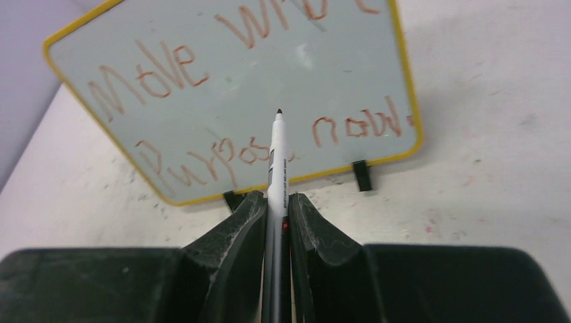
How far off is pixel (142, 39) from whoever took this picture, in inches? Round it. 9in
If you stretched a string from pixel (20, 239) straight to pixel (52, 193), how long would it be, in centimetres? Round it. 10cm
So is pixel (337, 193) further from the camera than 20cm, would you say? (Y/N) Y
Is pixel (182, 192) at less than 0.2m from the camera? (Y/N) N
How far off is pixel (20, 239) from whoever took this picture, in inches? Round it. 21in
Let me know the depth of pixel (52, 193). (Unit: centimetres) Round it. 54cm
